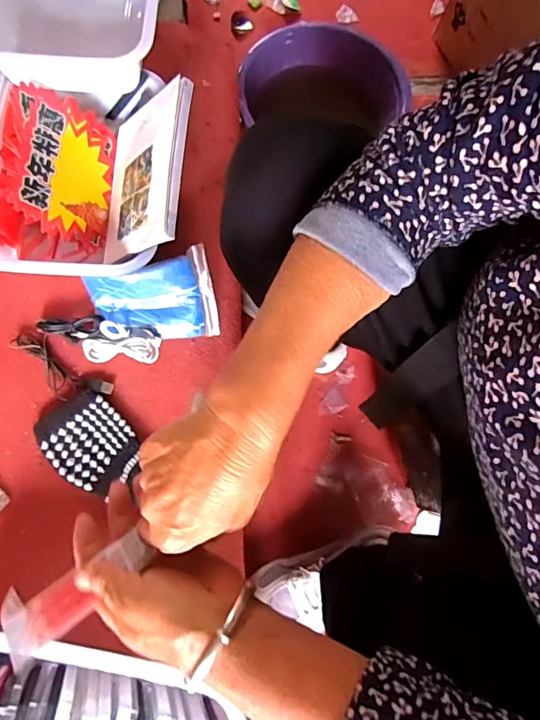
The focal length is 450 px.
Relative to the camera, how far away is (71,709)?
15.95 inches

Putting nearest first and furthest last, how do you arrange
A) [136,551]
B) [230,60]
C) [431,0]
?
[136,551]
[230,60]
[431,0]

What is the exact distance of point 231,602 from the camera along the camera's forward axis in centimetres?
28.6

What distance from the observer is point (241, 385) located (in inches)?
10.61

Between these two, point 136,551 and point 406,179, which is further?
point 136,551

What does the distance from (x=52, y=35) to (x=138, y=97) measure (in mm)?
141

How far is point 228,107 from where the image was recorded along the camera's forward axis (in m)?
0.665

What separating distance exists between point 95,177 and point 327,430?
19.47 inches

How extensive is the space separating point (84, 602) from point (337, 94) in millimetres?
878

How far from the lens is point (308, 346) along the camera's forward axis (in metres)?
0.270

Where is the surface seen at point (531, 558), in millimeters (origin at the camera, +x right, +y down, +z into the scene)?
(138, 104, 260)

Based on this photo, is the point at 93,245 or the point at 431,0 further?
the point at 431,0

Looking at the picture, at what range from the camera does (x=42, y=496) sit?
506 millimetres

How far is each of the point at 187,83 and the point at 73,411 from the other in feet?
1.321

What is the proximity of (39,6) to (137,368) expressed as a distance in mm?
507

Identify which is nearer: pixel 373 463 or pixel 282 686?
pixel 282 686

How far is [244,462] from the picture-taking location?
26.7cm

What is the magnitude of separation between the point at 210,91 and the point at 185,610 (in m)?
0.667

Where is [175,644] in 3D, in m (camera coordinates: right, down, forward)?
(-0.053, 0.156, 0.265)

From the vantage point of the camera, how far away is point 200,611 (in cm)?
27.5

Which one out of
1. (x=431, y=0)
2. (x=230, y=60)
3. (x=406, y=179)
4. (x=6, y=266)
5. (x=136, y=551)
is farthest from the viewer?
(x=431, y=0)

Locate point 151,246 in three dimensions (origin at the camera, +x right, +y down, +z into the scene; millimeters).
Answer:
(-130, -125, 482)

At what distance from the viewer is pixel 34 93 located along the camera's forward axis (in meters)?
0.498
